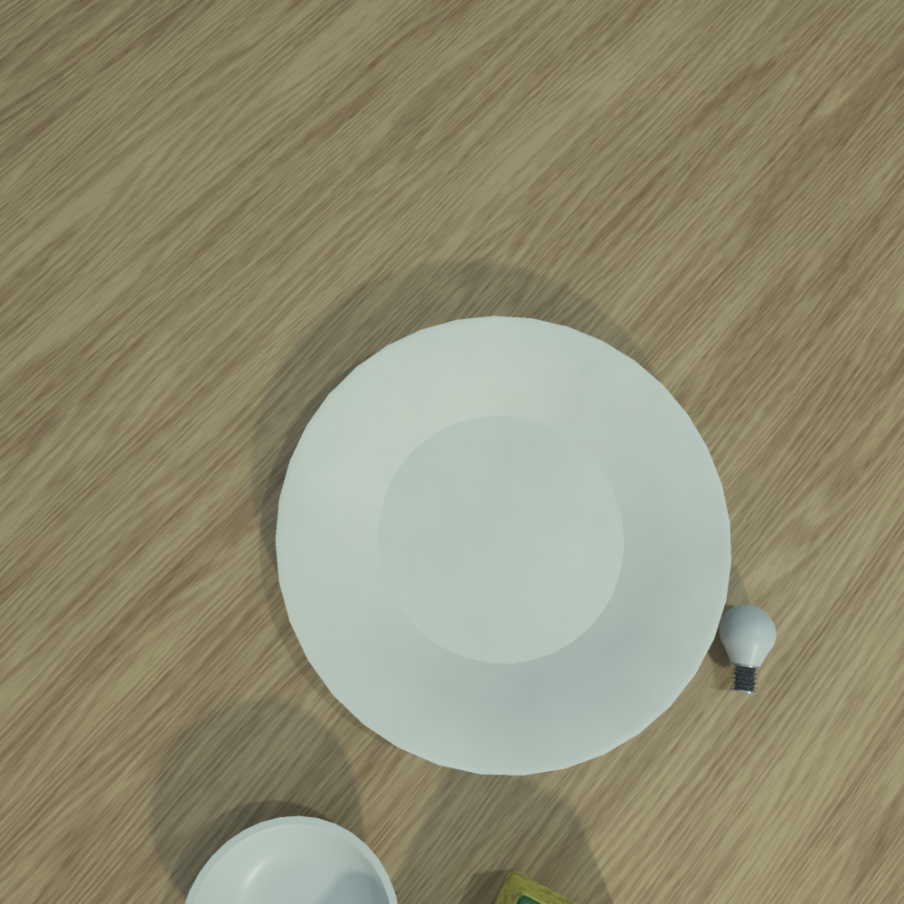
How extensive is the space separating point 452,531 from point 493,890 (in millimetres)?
155

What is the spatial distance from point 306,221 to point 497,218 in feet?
0.323

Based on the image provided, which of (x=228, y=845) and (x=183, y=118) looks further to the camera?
(x=183, y=118)

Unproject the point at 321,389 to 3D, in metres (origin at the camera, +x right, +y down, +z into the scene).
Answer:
(-0.063, -0.031, 0.362)

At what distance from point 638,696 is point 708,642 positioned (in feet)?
0.127

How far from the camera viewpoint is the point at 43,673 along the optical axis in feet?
1.074

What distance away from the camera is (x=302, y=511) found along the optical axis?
33.0cm

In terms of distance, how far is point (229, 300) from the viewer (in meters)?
0.369

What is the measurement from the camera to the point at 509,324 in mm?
352

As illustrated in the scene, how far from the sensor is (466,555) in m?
0.346

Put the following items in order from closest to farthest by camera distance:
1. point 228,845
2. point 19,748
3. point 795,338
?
point 228,845, point 19,748, point 795,338

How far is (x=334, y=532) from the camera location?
33.6cm

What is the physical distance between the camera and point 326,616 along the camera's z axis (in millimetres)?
323

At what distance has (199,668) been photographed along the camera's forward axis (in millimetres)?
332

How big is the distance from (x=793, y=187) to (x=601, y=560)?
0.231m

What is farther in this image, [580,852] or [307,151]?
[307,151]

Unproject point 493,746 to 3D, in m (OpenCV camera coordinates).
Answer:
(0.017, 0.124, 0.315)
